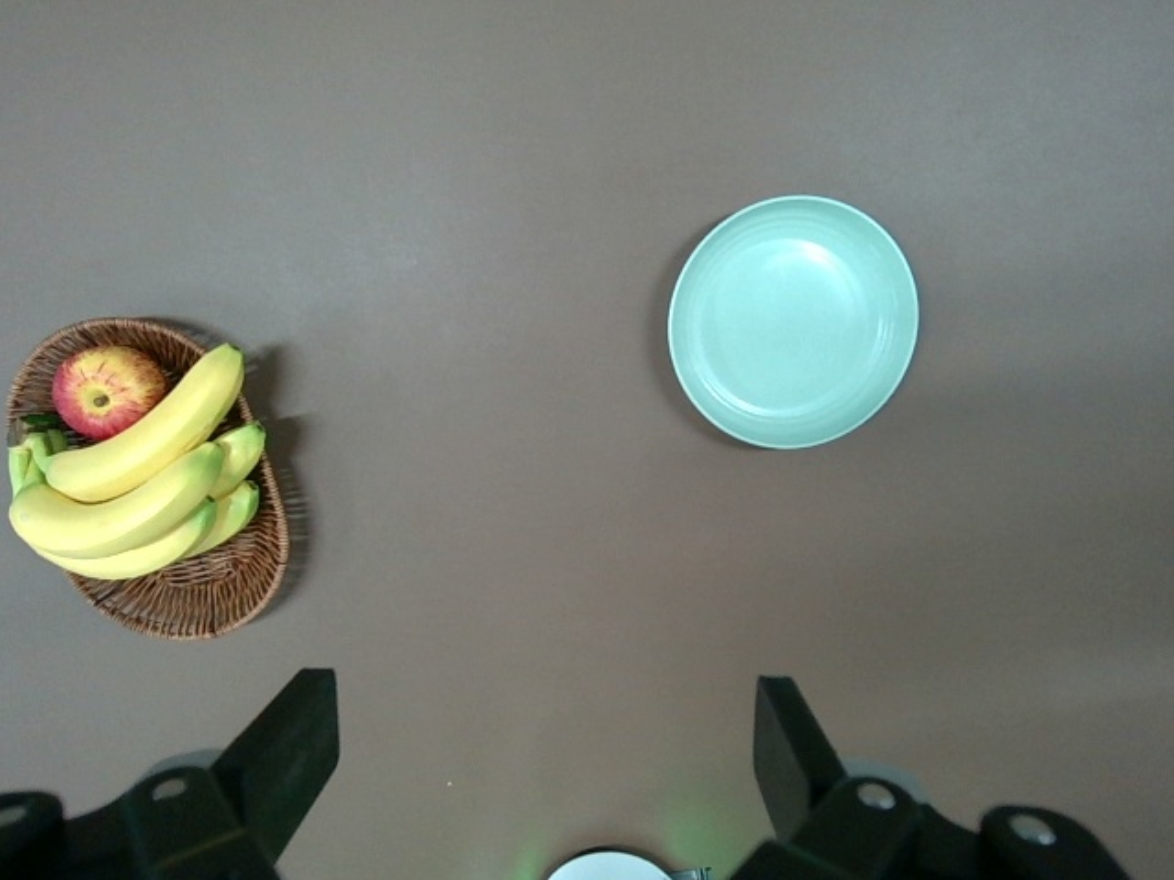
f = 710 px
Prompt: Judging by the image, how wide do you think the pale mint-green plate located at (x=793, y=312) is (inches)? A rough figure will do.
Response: 8

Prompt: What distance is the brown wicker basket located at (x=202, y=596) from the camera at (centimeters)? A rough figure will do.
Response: 63

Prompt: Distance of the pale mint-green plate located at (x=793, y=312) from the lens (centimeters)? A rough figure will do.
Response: 58

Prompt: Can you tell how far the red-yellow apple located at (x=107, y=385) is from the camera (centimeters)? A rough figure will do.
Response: 53

